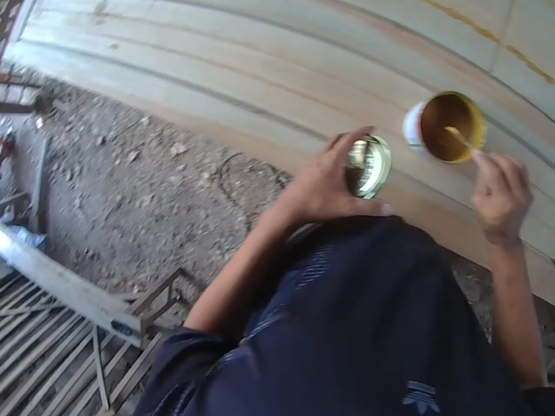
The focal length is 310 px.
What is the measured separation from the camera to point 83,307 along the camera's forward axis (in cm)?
123.5

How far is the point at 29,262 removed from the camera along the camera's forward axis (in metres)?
1.406

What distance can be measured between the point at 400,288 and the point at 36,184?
2.536 metres

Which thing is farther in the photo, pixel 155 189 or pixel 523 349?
pixel 155 189

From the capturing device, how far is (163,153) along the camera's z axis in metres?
1.500

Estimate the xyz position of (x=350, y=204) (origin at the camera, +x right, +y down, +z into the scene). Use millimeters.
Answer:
(91, -4, 376)

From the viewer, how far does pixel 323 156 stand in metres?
0.394

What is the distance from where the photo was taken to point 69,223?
1824 mm

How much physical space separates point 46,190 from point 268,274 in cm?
227.2

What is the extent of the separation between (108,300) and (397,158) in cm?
139.1

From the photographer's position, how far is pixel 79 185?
174.1cm

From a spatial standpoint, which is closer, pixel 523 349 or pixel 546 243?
pixel 523 349

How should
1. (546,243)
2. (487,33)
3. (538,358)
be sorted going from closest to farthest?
(538,358), (487,33), (546,243)

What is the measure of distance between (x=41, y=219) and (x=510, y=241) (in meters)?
2.722

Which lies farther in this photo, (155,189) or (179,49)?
(155,189)

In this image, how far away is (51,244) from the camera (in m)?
1.949

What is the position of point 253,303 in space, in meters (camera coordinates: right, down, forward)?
(-0.033, 0.122, 0.380)

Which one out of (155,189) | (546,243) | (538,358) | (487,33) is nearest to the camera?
(538,358)

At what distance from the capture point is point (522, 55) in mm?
394

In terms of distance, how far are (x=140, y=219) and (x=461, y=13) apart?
5.640 ft

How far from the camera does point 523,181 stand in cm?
30.4

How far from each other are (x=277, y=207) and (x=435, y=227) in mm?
305

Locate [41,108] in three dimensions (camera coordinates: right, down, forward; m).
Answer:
(-1.661, -0.695, 1.577)
